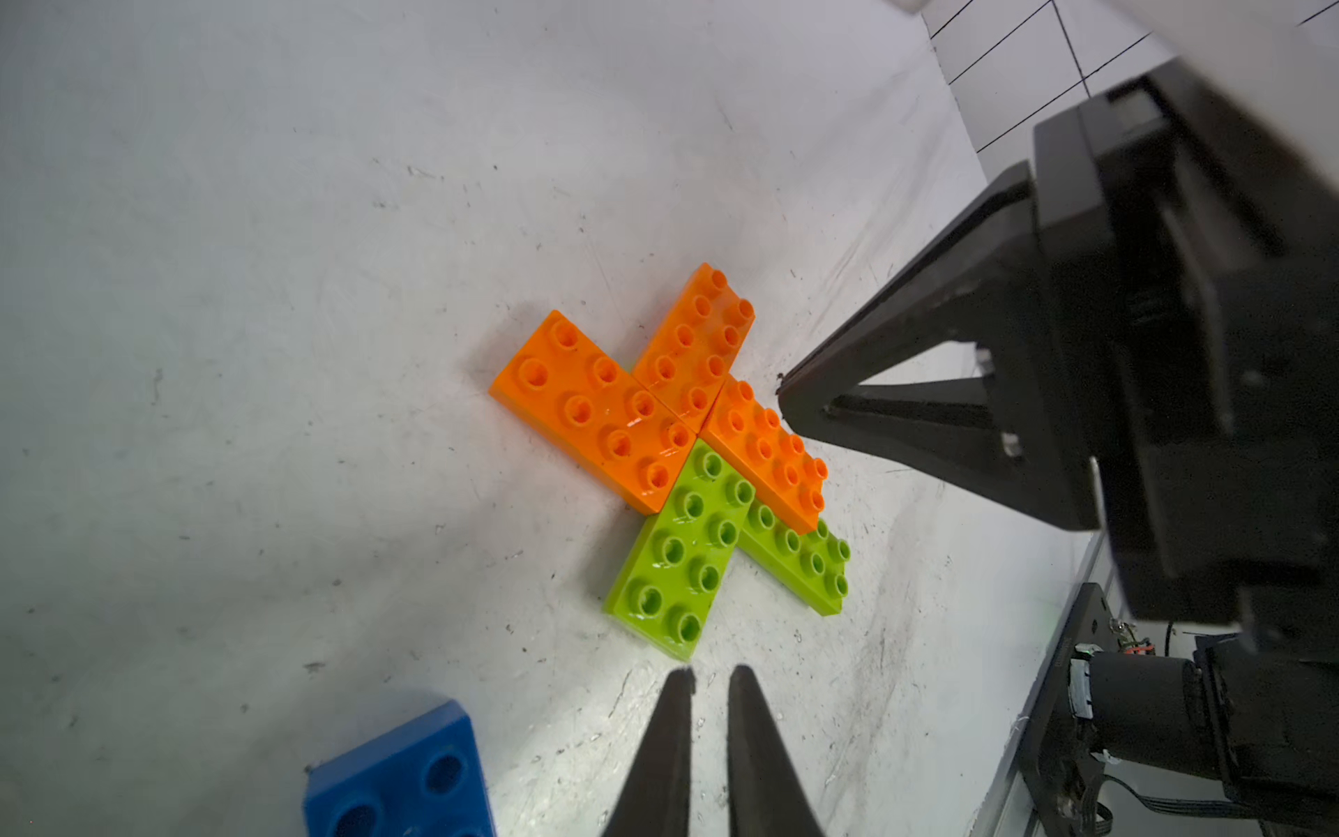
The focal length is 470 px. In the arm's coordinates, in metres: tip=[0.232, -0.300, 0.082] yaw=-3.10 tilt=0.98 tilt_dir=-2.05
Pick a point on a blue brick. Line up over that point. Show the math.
Blue brick: at (402, 786)
Where the gripper would land: (563, 654)
Offset right in the image ≈ -0.042 m
Offset up in the image ≈ -0.020 m
Image right, in the arm's axes = (cos(yaw), sin(yaw)) = (cos(-3.10), sin(-3.10)) = (-0.999, -0.042)
Image up, in the arm's axes = (-sin(yaw), cos(yaw)) = (0.042, -0.999)
Move = offset right × image right + offset up × image up = -0.042 × (-0.999, -0.042) + (-0.020) × (0.042, -0.999) = (0.041, 0.022) m
Goal = tip + move = (0.232, -0.300) + (0.041, 0.022) = (0.273, -0.278) m
Distance to move = √(0.041² + 0.022²) = 0.047 m
Lined up before moving (within 0.02 m)? 0.047 ≥ 0.02, so no
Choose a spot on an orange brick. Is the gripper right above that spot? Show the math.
Orange brick: at (560, 385)
Where the gripper would land: (563, 654)
Offset right in the image ≈ -0.016 m
Offset up in the image ≈ 0.071 m
Image right, in the arm's axes = (cos(yaw), sin(yaw)) = (cos(-3.10), sin(-3.10)) = (-0.999, -0.042)
Image up, in the arm's axes = (-sin(yaw), cos(yaw)) = (0.042, -0.999)
Move = offset right × image right + offset up × image up = -0.016 × (-0.999, -0.042) + 0.071 × (0.042, -0.999) = (0.019, -0.070) m
Goal = tip + move = (0.232, -0.300) + (0.019, -0.070) = (0.251, -0.370) m
Distance to move = √(0.019² + (-0.070)²) = 0.073 m
Lined up (within 0.02 m)? 0.073 ≥ 0.02, so no
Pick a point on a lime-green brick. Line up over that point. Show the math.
Lime-green brick: at (667, 585)
Where the gripper would land: (563, 654)
Offset right in the image ≈ 0.025 m
Offset up in the image ≈ 0.018 m
Image right, in the arm's axes = (cos(yaw), sin(yaw)) = (cos(-3.10), sin(-3.10)) = (-0.999, -0.042)
Image up, in the arm's axes = (-sin(yaw), cos(yaw)) = (0.042, -0.999)
Move = offset right × image right + offset up × image up = 0.025 × (-0.999, -0.042) + 0.018 × (0.042, -0.999) = (-0.024, -0.019) m
Goal = tip + move = (0.232, -0.300) + (-0.024, -0.019) = (0.208, -0.319) m
Distance to move = √((-0.024)² + (-0.019)²) = 0.031 m
Lined up before moving (within 0.02 m)? 0.031 ≥ 0.02, so no
